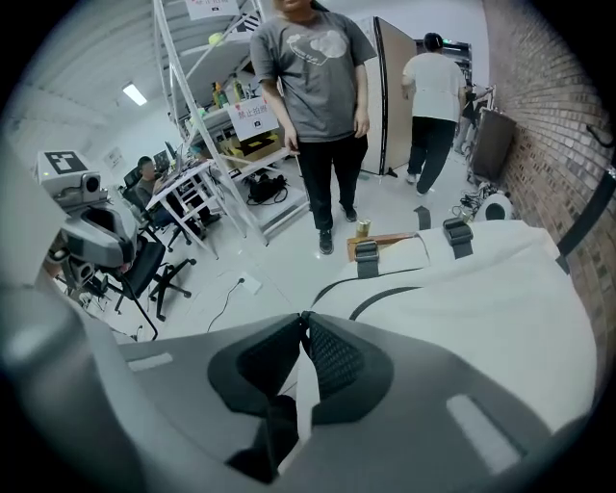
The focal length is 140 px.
Behind the point at (243, 167), at a greater camera distance, sits the point at (413, 228), by 15 centimeters.
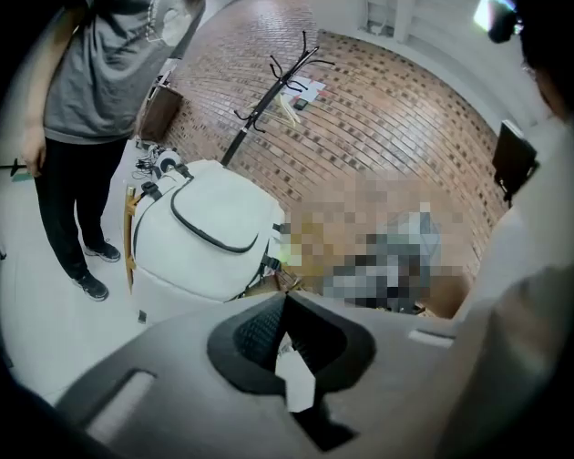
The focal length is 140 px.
Behind the point at (259, 216), at a greater camera distance, sits the point at (342, 122), by 38 centimeters.
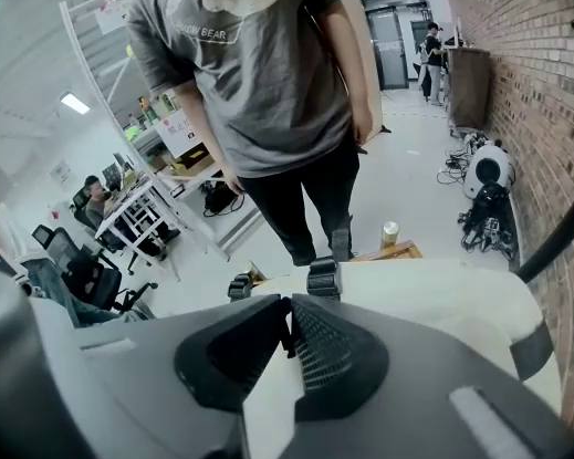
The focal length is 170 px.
Behind the point at (227, 113), at a greater camera distance, sits the point at (183, 308), by 82 centimeters.
